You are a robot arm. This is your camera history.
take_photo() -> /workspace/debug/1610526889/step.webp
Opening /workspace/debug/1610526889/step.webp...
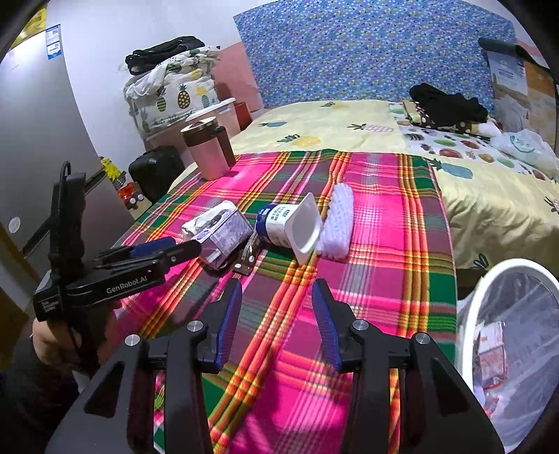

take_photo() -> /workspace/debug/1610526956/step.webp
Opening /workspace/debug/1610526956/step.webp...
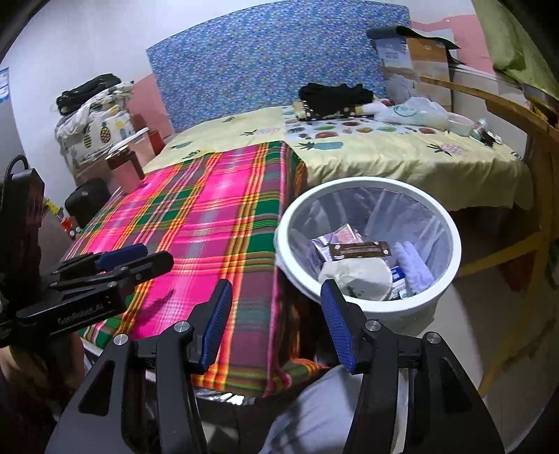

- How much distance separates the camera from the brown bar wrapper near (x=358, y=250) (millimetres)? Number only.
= 274
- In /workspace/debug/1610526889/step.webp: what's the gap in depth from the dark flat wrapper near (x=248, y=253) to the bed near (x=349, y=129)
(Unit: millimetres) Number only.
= 516
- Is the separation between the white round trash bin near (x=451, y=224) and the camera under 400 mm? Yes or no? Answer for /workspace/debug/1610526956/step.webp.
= yes
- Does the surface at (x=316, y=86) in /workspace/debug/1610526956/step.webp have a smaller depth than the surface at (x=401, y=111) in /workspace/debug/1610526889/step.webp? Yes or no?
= no
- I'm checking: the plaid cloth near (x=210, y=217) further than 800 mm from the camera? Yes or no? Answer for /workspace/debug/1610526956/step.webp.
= no
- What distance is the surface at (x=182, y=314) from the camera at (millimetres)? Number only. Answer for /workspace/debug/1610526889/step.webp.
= 224
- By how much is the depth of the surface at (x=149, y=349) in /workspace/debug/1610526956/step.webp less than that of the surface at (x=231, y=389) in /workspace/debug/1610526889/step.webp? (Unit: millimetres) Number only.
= 85
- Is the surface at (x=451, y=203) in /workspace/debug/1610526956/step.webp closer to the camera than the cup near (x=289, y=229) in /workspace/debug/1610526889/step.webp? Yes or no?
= no
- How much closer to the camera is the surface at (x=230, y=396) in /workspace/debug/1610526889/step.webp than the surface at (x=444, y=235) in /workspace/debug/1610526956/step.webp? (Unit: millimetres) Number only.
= 77
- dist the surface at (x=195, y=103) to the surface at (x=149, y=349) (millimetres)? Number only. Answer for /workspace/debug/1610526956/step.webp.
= 1693
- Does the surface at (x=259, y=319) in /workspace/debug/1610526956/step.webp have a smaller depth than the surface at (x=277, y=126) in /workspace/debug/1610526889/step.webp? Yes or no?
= yes
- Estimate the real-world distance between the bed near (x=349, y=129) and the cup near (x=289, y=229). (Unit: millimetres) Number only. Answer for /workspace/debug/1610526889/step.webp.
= 759
